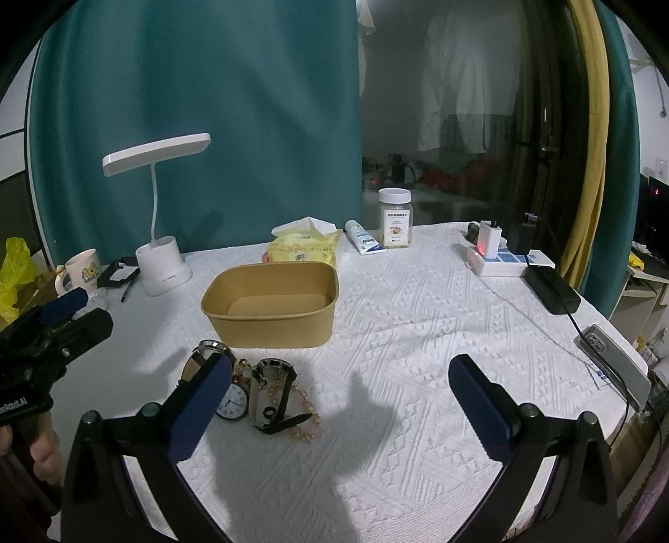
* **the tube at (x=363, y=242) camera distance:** 50.7 centimeters.
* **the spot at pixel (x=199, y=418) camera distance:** 7.0 centimeters.
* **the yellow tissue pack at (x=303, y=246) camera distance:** 41.6 centimeters.
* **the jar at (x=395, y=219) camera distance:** 47.6 centimeters.
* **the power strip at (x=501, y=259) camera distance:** 39.5 centimeters.
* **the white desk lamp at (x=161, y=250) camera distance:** 40.3 centimeters.
